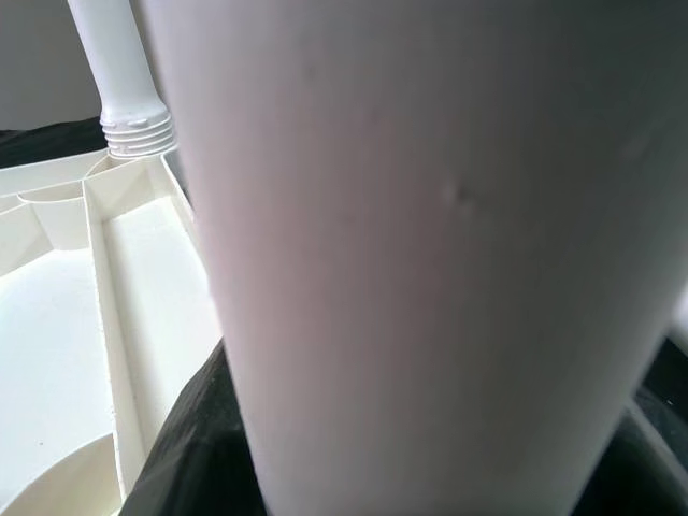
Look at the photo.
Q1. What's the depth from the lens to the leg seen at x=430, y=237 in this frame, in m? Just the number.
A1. 0.045

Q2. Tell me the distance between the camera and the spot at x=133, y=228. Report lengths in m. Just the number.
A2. 0.279

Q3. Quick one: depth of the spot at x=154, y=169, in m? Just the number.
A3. 0.306

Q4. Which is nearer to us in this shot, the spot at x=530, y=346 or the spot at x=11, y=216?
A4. spot at x=530, y=346

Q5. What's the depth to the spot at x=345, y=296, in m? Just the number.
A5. 0.049

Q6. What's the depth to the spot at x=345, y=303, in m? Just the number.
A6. 0.049

